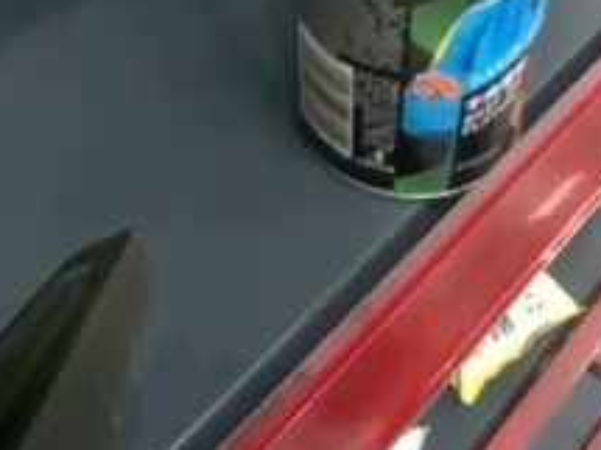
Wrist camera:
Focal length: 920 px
<question>How far into the scene is the point at <364, 247>, counting from the camera? Use millimeters.</question>
<answer>Roughly 251 mm from the viewpoint.</answer>
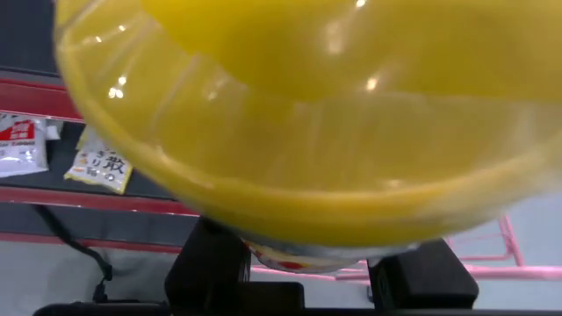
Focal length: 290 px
<question>How far into the scene is the point at <111, 261>, counting from the camera? Use millimeters.</question>
<answer>Roughly 1030 mm from the viewpoint.</answer>
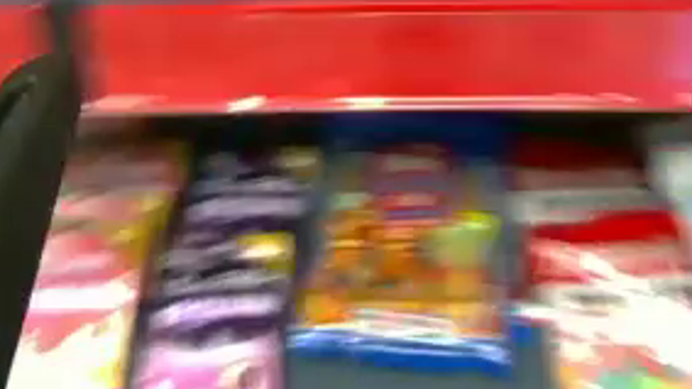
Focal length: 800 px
<question>How far into the scene is the point at <546, 47>, counting from the camera? Use millimeters.</question>
<answer>Roughly 270 mm from the viewpoint.</answer>
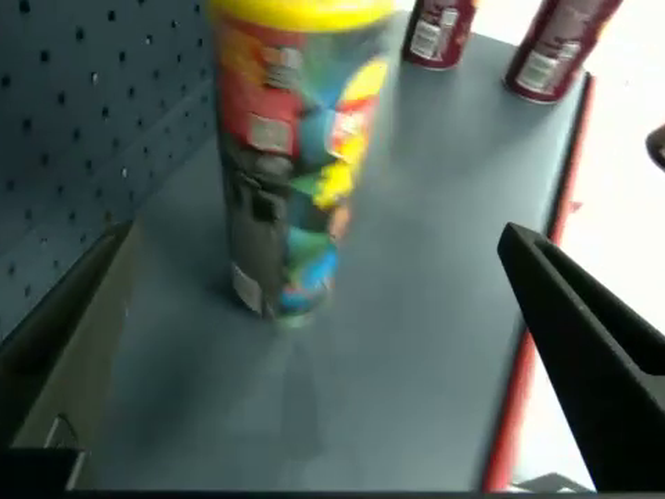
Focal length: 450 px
<question>How far into the scene is the point at <140, 128>, counting from the camera? Use millimeters.</question>
<answer>Roughly 318 mm from the viewpoint.</answer>
